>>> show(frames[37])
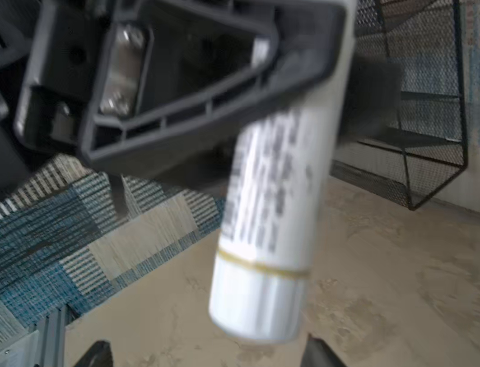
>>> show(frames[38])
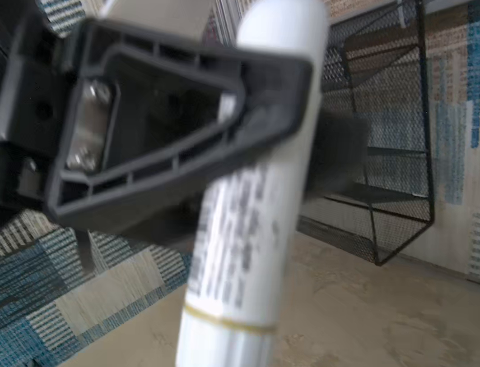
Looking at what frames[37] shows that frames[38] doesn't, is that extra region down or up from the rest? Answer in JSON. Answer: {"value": "down"}
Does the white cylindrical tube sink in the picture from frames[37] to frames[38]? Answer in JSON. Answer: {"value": "yes"}
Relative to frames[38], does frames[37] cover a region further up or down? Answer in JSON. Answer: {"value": "down"}
